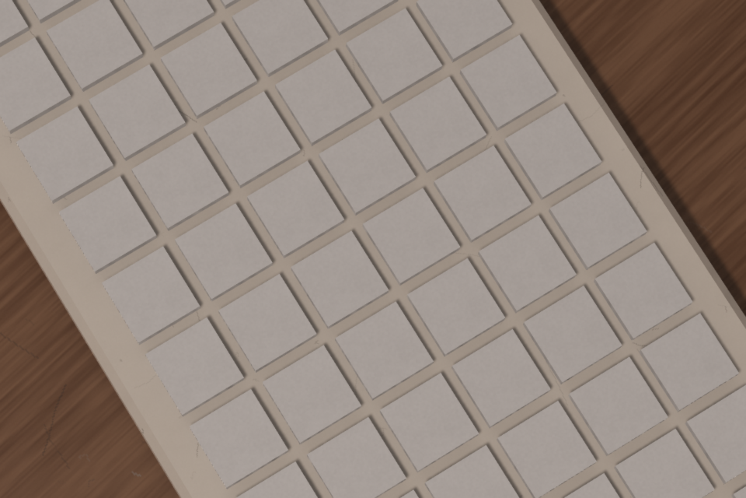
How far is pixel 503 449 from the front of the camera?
0.608 m

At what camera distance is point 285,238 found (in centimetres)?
61.5

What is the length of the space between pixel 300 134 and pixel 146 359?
6.2 cm

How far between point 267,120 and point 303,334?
0.163 ft

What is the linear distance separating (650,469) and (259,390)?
0.291ft

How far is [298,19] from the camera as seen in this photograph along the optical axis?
62.5 cm

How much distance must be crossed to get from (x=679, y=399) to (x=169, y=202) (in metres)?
0.123

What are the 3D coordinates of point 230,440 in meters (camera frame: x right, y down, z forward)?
(-0.032, 0.042, 0.605)

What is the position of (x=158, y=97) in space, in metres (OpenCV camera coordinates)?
(-0.049, -0.034, 0.621)

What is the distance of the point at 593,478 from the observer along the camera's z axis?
60.8cm

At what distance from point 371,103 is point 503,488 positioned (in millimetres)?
93

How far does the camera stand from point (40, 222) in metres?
0.617

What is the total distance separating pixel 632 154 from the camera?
0.624 m

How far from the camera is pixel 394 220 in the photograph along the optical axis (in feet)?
2.022

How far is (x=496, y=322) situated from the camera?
2.008 feet

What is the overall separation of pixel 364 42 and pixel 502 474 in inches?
4.08

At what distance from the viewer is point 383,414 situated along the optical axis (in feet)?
1.992

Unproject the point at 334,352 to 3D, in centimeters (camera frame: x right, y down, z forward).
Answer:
(-0.9, 2.3, 61.3)
